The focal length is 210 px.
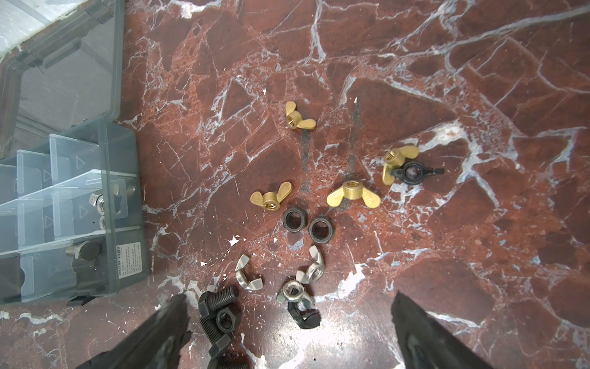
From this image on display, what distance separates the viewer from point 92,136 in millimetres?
287

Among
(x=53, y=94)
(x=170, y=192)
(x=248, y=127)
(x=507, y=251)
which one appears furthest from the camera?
(x=53, y=94)

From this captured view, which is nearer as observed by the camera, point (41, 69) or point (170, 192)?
point (170, 192)

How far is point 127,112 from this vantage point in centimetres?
30.5

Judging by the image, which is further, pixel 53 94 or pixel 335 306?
pixel 53 94

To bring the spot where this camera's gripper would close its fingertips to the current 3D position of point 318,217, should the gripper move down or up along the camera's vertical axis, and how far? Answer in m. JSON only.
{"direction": "up", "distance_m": 0.021}

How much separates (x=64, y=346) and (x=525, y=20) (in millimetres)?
667

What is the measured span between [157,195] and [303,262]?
210 mm

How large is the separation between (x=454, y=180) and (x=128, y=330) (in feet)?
1.380

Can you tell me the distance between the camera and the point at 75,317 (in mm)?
315

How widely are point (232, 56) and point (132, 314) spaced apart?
13.52 inches

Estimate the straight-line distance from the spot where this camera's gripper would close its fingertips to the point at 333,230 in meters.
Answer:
0.114

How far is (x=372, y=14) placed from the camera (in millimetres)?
210

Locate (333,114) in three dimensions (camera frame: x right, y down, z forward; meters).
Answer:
(0.048, -0.070, 0.216)

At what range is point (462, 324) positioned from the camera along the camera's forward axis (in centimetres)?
17.5

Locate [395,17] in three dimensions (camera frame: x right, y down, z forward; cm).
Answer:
(10.6, -15.4, 20.3)

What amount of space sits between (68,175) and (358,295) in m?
0.375

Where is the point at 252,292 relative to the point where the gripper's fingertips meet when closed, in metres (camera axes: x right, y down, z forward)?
(-0.038, 0.061, 0.138)

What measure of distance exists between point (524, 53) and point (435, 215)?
0.471 feet

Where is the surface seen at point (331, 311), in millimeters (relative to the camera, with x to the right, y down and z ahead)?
(44, 116, 206)

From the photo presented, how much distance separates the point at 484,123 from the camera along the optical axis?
0.178 m

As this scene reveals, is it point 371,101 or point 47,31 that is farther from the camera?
point 47,31

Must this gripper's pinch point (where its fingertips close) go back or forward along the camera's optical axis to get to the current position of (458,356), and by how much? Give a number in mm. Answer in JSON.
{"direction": "back", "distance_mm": 34}

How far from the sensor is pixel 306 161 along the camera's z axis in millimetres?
222

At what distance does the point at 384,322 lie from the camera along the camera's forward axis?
0.630ft

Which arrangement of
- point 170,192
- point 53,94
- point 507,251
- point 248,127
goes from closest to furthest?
point 507,251 < point 248,127 < point 170,192 < point 53,94

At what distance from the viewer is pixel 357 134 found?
0.208m
